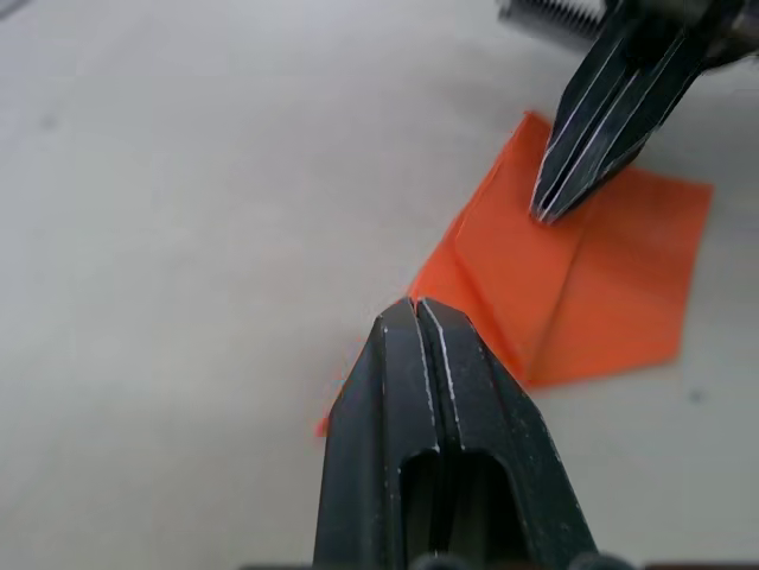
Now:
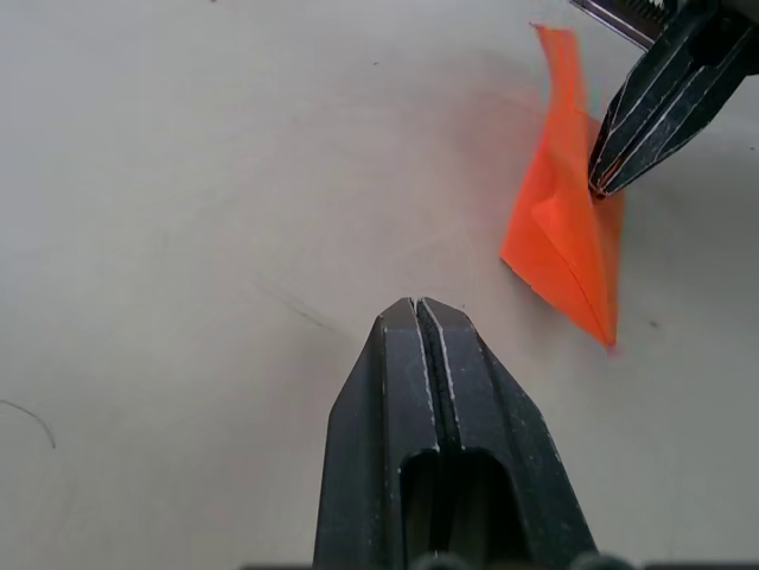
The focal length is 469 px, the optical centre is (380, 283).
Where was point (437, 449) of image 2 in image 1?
on the gripper
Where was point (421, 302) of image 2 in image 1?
on the gripper
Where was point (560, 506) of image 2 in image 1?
on the gripper
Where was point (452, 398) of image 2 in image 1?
on the gripper
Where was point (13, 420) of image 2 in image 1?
out of view
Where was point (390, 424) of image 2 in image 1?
on the gripper
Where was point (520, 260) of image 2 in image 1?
hidden
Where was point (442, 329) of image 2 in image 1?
on the gripper
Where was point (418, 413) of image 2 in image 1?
on the gripper
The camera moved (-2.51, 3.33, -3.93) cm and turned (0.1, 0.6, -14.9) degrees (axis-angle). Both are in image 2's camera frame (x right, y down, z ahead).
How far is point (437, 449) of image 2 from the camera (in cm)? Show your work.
Same point in image 1: it moves with the camera, so can't triangulate
Depth ≈ 5.9 cm
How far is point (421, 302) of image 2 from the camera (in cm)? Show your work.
Same point in image 1: it moves with the camera, so can't triangulate
Depth ≈ 8.6 cm
